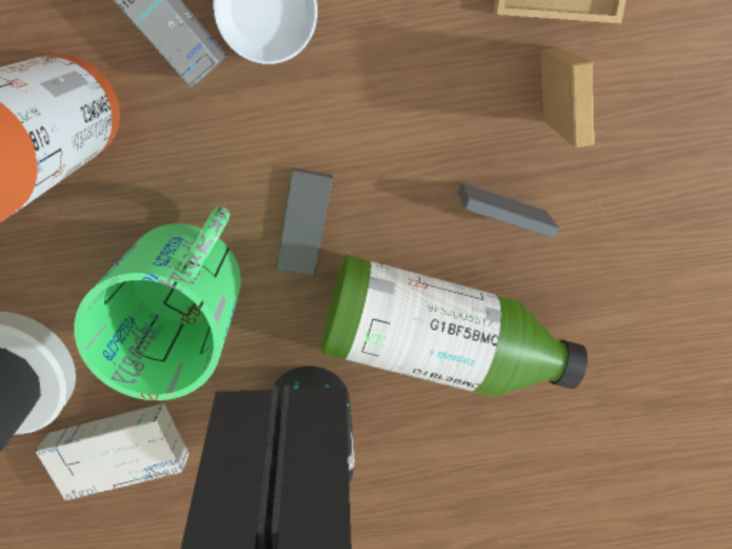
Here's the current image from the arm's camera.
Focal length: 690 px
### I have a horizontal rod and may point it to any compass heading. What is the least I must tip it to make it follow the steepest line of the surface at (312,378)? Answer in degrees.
roughly 86°

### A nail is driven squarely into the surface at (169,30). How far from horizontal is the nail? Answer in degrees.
roughly 90°

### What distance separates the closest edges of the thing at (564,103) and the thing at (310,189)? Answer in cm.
roughly 13 cm

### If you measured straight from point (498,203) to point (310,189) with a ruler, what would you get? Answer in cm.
roughly 11 cm

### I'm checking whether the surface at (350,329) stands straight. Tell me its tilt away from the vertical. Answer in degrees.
roughly 86°

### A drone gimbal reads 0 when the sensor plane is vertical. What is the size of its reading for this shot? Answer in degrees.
roughly 66°

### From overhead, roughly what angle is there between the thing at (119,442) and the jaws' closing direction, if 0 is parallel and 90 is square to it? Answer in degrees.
roughly 16°

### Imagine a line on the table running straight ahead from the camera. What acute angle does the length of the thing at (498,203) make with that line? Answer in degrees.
roughly 71°

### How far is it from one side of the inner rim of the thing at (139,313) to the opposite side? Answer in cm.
roughly 7 cm

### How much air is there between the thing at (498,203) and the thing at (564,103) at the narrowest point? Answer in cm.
roughly 5 cm

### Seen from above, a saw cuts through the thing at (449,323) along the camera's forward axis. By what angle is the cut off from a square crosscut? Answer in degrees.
roughly 16°

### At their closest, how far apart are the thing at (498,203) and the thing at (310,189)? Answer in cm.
roughly 8 cm

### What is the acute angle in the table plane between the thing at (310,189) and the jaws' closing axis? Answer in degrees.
roughly 79°

